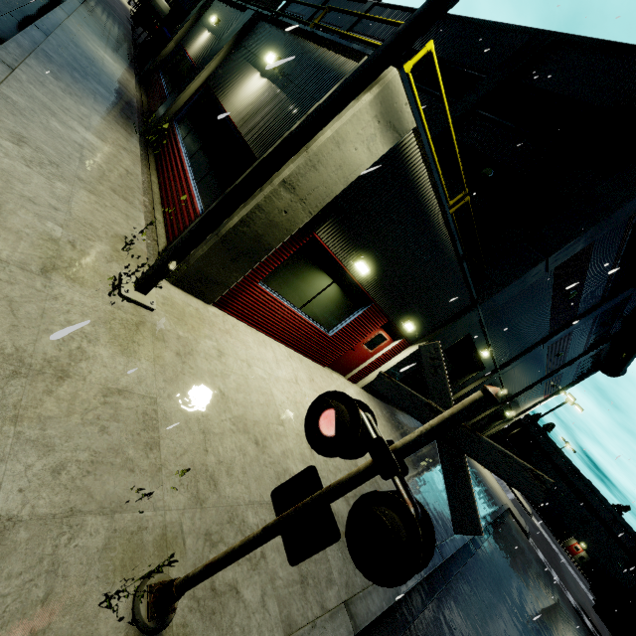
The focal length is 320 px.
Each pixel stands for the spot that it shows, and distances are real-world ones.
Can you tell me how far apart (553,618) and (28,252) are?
75.9ft

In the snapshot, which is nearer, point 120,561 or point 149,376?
point 120,561

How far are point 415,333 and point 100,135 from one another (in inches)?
397

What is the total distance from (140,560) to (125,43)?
24687 mm

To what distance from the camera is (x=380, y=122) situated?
16.3 feet

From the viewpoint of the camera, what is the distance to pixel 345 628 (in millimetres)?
3836

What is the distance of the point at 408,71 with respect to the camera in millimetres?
5414

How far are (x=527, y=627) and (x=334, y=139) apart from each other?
1585 centimetres

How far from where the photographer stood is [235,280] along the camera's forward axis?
6.07 meters

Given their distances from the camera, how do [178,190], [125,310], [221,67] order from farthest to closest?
[221,67], [178,190], [125,310]

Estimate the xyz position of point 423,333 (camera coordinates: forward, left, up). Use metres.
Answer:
(10.95, -3.64, -0.53)

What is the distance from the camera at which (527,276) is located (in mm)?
10414

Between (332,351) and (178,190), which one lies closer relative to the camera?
(178,190)

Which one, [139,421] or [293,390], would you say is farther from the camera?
[293,390]

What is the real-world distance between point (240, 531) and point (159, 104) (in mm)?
14443

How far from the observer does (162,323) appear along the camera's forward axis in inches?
186

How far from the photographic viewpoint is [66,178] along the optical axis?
16.6 feet

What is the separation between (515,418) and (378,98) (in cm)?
3196

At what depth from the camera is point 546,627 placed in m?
12.7

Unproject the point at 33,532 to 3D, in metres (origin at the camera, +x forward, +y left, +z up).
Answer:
(2.17, 1.94, -1.46)

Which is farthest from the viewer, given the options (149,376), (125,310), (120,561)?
(125,310)

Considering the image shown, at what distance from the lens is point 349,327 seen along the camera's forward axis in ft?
29.5

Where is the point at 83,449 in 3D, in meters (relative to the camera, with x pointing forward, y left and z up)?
(2.76, 2.03, -1.14)
